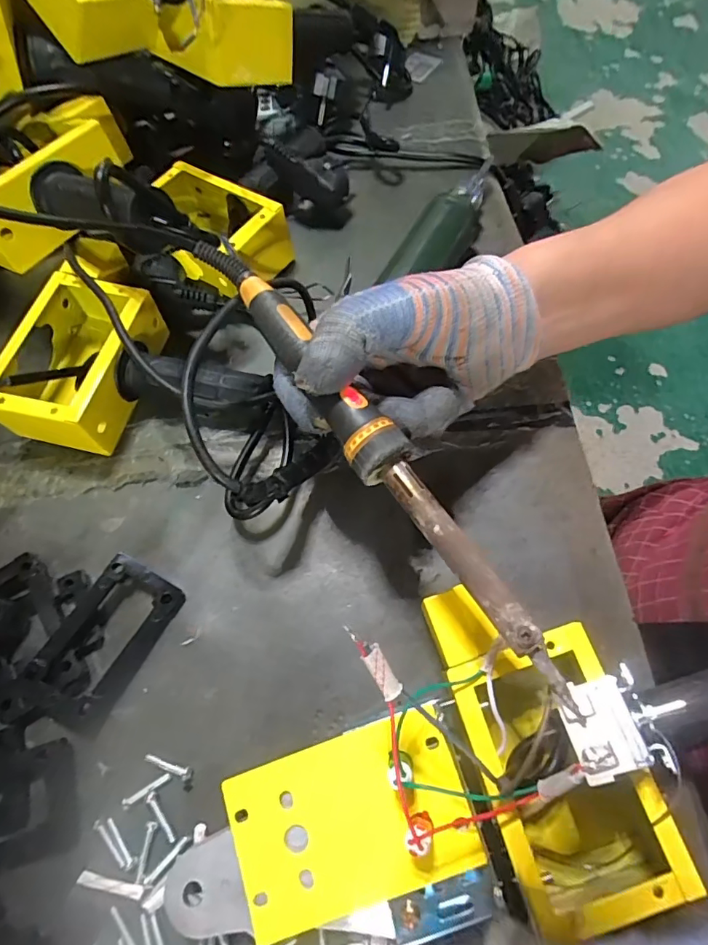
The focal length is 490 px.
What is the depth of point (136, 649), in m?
0.24
